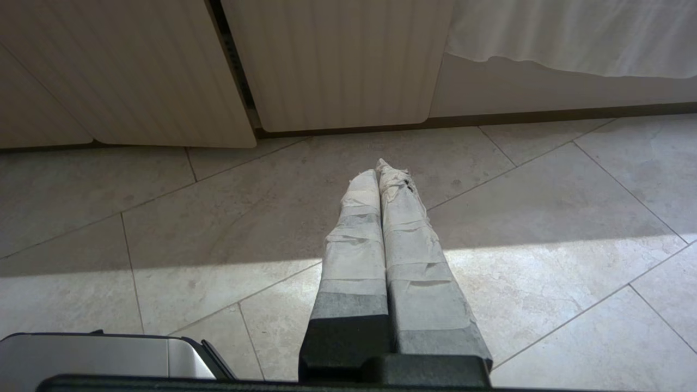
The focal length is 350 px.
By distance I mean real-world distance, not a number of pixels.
Going straight from the spot at (x=527, y=275) to the spot at (x=520, y=160) covers 304 millimetres.
The spot at (x=657, y=197) and the spot at (x=554, y=176) are 233 millimetres apart.
The 3D distance between the spot at (x=244, y=238) and the spot at (x=120, y=78) comes to 421 millimetres.
